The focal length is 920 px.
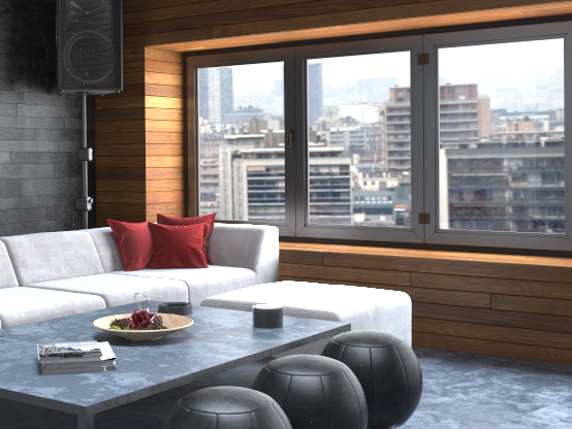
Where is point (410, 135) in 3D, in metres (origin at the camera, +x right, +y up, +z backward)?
(0.80, 0.52, -6.06)

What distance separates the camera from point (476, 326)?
5.41m

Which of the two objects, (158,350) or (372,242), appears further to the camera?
(372,242)

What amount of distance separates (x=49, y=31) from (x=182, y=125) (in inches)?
48.9

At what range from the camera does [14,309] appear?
416cm

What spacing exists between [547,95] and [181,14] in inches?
99.3

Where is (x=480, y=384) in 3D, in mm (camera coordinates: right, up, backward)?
(954, -836, -4711)

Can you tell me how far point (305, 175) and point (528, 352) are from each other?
1988mm

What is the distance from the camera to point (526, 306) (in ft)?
17.2

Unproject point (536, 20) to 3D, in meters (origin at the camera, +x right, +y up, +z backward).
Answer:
(1.49, 1.16, -5.58)

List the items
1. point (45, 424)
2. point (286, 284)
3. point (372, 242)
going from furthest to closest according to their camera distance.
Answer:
point (372, 242), point (286, 284), point (45, 424)

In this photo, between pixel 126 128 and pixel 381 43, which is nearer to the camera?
pixel 381 43

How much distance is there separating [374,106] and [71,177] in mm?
2279

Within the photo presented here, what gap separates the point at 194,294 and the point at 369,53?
6.85ft

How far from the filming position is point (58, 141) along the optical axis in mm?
6557

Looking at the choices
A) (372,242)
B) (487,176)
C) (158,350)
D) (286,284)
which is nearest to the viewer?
(158,350)

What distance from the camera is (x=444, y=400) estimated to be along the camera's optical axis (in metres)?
4.39

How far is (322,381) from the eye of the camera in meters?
2.98

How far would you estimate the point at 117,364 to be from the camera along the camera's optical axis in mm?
3113

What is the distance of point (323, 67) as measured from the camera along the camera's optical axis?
250 inches

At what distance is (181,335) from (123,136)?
3.38 metres

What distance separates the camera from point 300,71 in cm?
643

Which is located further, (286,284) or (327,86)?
(327,86)
